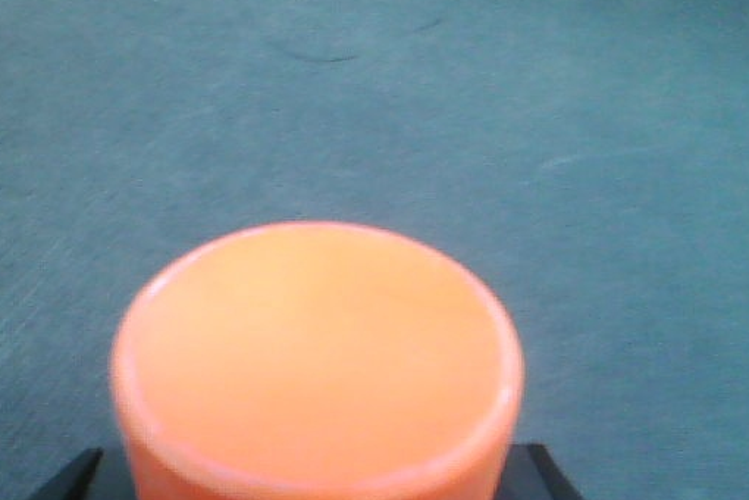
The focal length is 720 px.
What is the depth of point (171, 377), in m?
0.073
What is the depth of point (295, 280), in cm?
8.5
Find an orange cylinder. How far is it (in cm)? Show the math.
Position in the image: (316, 377)
Endpoints: (127, 447), (507, 447)
Apparent size = 507 - 127 = 380 px
True size ≈ 3.7 cm
Distance from the camera = focal length × true size / apparent size = 720 × 3.7 / 380 = 7.0 cm
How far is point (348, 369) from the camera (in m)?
0.074
